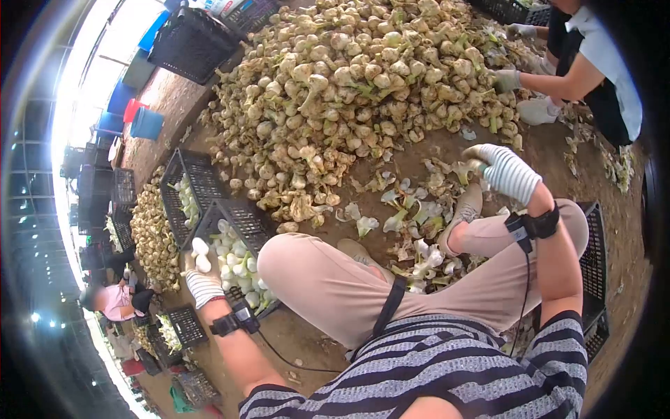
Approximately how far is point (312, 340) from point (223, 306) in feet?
1.92

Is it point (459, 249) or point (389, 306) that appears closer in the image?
point (389, 306)

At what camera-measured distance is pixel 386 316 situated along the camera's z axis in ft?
1.25

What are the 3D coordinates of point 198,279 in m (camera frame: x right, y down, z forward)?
(-0.277, 0.142, 0.362)

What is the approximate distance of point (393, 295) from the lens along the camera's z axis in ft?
1.36

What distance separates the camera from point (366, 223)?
733mm

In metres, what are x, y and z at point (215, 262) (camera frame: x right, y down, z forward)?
(-0.275, 0.123, 0.440)

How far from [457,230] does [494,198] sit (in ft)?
0.77

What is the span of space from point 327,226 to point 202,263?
46.6 centimetres

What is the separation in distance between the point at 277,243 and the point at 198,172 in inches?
30.80

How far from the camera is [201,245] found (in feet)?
1.40

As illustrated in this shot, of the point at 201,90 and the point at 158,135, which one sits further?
the point at 158,135

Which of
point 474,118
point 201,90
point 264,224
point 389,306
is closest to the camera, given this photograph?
point 389,306

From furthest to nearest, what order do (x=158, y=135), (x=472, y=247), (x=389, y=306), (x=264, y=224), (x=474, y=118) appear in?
(x=158, y=135) → (x=264, y=224) → (x=474, y=118) → (x=472, y=247) → (x=389, y=306)

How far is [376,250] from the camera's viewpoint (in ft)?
2.41

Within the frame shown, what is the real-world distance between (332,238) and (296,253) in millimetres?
410

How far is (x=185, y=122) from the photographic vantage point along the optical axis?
1.07 meters

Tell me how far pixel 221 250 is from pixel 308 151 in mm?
533

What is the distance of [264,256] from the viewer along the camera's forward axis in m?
0.40

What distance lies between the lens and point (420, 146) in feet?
2.16

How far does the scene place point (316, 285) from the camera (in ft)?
1.14

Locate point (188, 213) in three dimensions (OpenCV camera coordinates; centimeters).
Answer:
(-74.5, 1.6, 92.6)

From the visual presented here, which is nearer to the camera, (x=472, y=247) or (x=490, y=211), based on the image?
(x=472, y=247)
